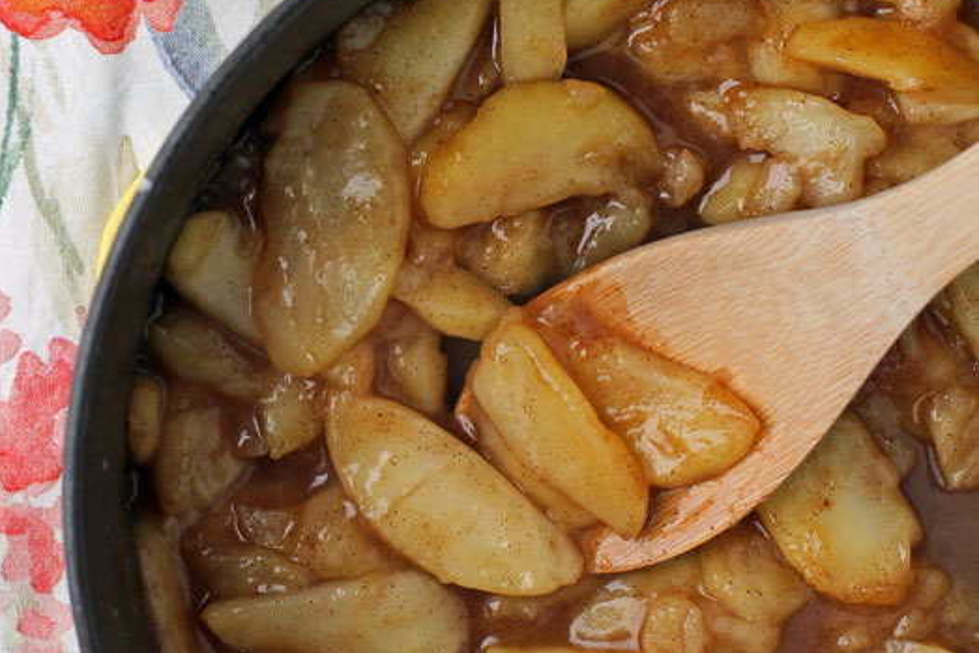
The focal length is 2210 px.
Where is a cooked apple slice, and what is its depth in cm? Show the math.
Position in the image: (328, 223)
Edge pixels: (309, 373), (347, 81)
Span in the image = √((347 − 309)² + (373 − 81)²) = 294 px
Real span ≈ 6.7 cm
Distance from the camera = focal length × real span ÷ span in the image = 2210 × 6.7 ÷ 294 = 50.4 cm
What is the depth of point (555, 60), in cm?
50.5
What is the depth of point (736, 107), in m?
0.514
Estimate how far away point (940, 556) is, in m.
0.529
